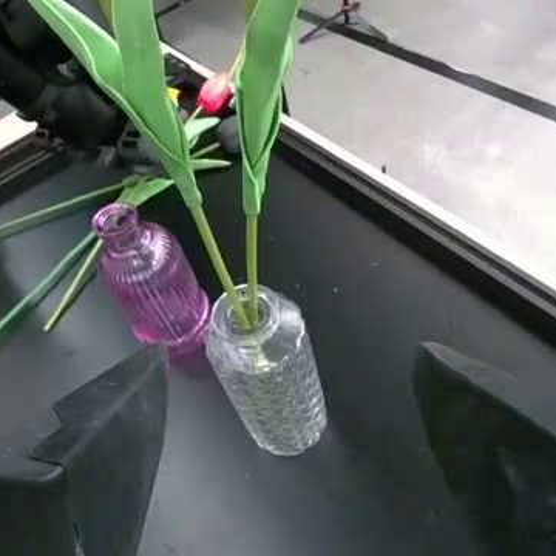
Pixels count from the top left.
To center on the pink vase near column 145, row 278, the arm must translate left.
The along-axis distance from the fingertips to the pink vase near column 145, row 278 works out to 22 centimetres.
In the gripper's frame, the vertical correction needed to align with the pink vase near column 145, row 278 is 6 centimetres down.
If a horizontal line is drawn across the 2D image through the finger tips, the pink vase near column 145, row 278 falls above it.
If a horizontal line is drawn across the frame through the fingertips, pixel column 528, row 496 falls below it.
